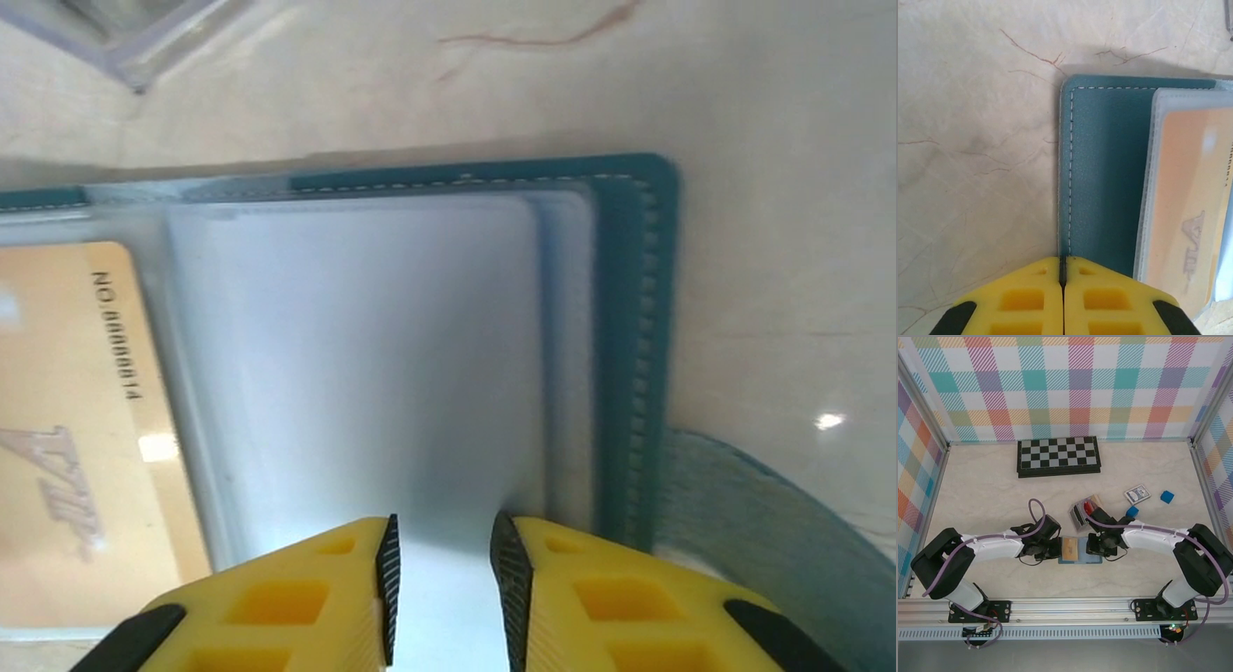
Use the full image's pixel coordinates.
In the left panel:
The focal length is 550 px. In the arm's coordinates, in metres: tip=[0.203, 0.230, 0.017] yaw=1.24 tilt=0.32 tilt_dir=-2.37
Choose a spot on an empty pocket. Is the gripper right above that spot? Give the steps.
Empty pocket: at (364, 379)
Spot straight below the gripper: (462, 517)
Offset right in the picture ~ -0.016 m
Offset up in the picture ~ 0.026 m
Picture right, in the arm's axes = (cos(yaw), sin(yaw)) = (cos(1.24), sin(1.24)) = (0.325, 0.946)
Picture up, in the arm's axes = (-sin(yaw), cos(yaw)) = (-0.946, 0.325)
Move = offset right * picture right + offset up * picture up = -0.016 * (0.325, 0.946) + 0.026 * (-0.946, 0.325) = (-0.030, -0.007) m
Target = tip + move = (0.203, 0.230) + (-0.030, -0.007) = (0.173, 0.223) m
Length of the move = sqrt((-0.030)**2 + (-0.007)**2) = 0.031 m
Lined up (within 0.02 m)? 0.031 >= 0.02, so no
